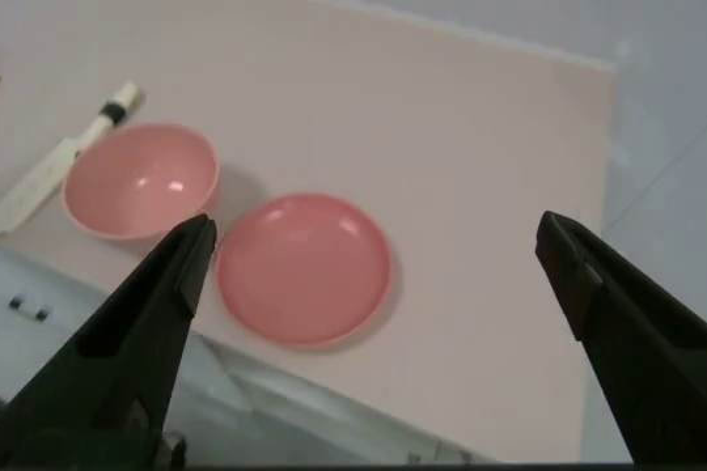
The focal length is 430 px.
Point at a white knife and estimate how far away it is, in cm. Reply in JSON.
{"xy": [55, 165], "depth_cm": 50.2}
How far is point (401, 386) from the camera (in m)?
0.376
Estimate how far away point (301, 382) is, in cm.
38.2
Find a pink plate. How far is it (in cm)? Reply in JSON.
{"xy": [304, 267], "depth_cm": 43.7}
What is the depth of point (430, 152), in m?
0.514
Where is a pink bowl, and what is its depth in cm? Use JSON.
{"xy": [142, 179], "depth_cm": 47.3}
